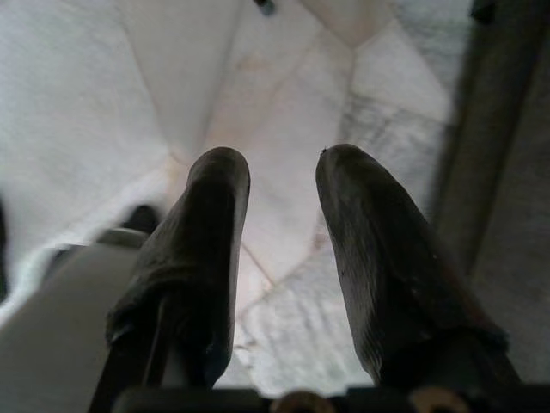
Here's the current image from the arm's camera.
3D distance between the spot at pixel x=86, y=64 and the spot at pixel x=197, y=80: 178 mm
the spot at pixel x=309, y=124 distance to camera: 661 mm
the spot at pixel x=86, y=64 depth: 566 mm
